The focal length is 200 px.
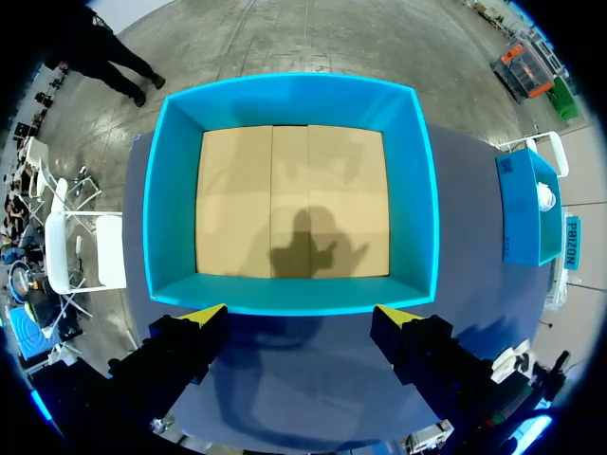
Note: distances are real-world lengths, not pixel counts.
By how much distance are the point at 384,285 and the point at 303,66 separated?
1483 millimetres

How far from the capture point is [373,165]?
339 mm

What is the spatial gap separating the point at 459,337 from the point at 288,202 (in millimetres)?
547

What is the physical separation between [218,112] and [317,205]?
0.786ft

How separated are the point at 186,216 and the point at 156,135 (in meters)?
0.152

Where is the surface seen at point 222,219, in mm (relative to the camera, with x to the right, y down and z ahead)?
(-142, -23, 338)

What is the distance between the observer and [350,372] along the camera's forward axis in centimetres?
34.5

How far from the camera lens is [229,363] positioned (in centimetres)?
34.3

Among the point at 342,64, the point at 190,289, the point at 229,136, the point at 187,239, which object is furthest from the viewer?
the point at 342,64

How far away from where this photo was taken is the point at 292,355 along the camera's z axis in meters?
0.344

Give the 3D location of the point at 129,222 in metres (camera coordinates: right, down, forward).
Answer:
(-0.405, -0.024, 0.341)

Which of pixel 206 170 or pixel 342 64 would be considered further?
pixel 342 64

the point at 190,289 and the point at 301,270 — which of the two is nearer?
the point at 190,289

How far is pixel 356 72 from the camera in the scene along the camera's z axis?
1.069 meters

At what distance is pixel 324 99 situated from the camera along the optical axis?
0.257m

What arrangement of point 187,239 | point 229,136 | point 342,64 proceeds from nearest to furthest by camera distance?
point 187,239
point 229,136
point 342,64

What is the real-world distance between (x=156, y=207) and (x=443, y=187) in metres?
0.523

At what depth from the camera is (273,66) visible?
1064mm

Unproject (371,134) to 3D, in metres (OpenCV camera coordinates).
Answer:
(0.134, -0.190, 0.338)

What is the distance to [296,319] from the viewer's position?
34.3cm

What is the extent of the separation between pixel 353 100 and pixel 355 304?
289 mm

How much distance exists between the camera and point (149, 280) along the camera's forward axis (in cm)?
20.3

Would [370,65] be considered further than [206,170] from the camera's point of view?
Yes
